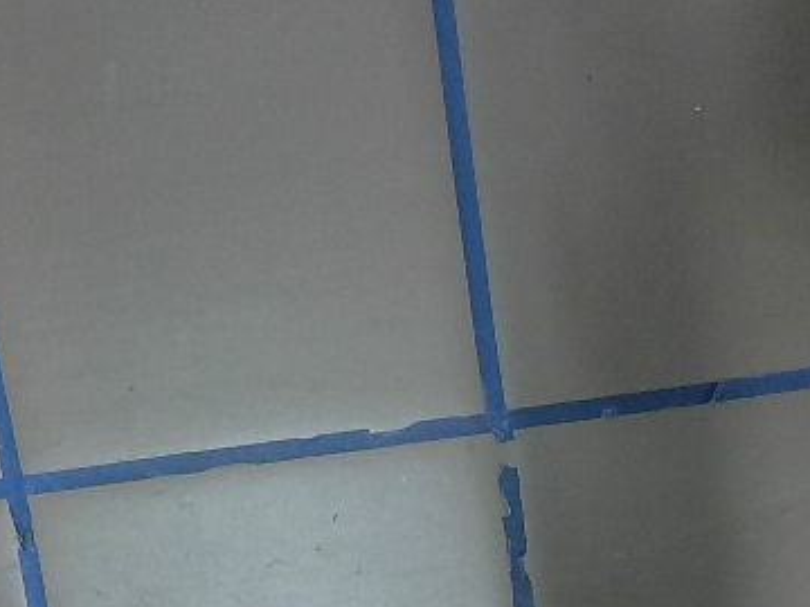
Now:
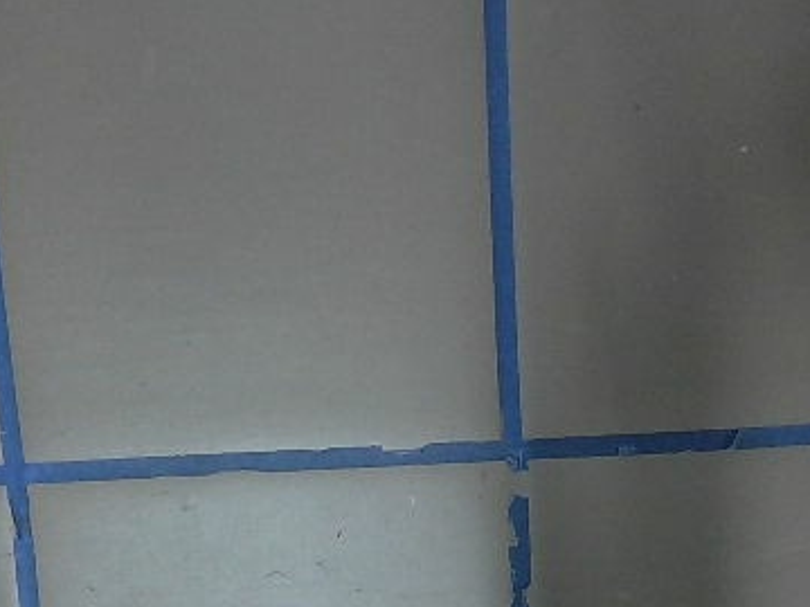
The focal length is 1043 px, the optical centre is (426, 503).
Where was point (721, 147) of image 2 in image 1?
[675, 106]
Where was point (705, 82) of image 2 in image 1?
[654, 44]
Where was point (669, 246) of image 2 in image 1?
[633, 207]
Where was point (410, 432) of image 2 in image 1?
[396, 412]
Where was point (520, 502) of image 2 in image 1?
[510, 472]
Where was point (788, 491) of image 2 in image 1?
[772, 438]
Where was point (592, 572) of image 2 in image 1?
[587, 535]
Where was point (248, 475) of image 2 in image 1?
[241, 468]
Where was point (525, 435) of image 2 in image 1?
[508, 405]
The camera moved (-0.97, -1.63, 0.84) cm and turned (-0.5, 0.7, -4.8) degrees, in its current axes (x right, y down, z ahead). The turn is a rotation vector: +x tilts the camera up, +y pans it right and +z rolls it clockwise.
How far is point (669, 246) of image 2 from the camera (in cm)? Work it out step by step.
Match in image 1: (633, 207)
Lens distortion: small
With the camera's turn undone = (633, 207) rotated by (0.5, -0.7, 4.8) degrees = (645, 216)
Shift in y = 216 - 246 = -30 px
Pixels from centre = 216 - 503 = -287 px
Depth = (focal length × move down - pixels from centre × move ahead) / shift = (1043 × (-1.63) - (-287) × 0.84) / (-30) = (-1700.09 - (-241.08)) / (-30) = -1459.01 / (-30) = 48.6 cm
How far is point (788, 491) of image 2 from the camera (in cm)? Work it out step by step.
Match in image 1: (772, 438)
Lens distortion: small
With the camera's turn undone = (772, 438) rotated by (0.5, -0.7, 4.8) degrees = (763, 458)
Shift in y = 458 - 491 = -33 px
Pixels from centre = 458 - 503 = -45 px
Depth = (focal length × move down - pixels from centre × move ahead) / shift = (1043 × (-1.63) - (-45) × 0.84) / (-33) = (-1700.09 - (-37.8)) / (-33) = -1662.29 / (-33) = 50.4 cm
